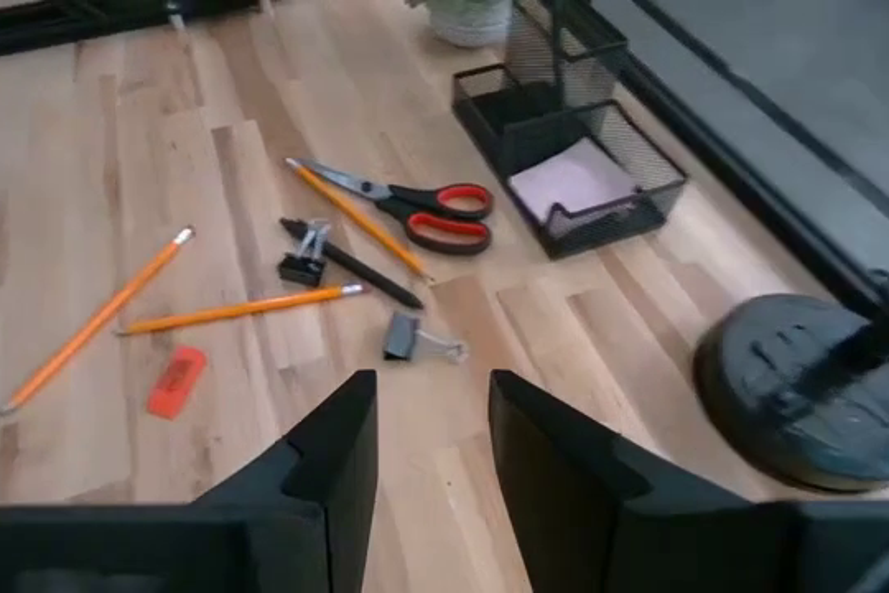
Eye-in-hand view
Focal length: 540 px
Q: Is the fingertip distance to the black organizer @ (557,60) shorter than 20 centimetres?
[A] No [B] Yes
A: [A]
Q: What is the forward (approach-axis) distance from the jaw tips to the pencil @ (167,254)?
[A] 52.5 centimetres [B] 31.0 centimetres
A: [B]
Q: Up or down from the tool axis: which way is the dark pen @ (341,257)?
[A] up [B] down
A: [B]
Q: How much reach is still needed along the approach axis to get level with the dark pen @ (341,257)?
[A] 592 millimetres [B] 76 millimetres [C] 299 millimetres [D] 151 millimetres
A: [C]
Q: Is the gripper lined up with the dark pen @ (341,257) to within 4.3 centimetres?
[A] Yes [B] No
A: [B]
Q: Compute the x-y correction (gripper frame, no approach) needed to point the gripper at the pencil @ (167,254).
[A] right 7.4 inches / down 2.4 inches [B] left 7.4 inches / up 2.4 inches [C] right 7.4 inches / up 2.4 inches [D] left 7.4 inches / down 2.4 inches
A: [D]
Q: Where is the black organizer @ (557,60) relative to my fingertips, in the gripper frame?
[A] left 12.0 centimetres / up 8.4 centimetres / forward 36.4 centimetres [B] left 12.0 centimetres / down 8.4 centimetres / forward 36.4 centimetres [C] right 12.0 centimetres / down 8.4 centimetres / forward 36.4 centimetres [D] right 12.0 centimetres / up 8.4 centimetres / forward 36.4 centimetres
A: [D]
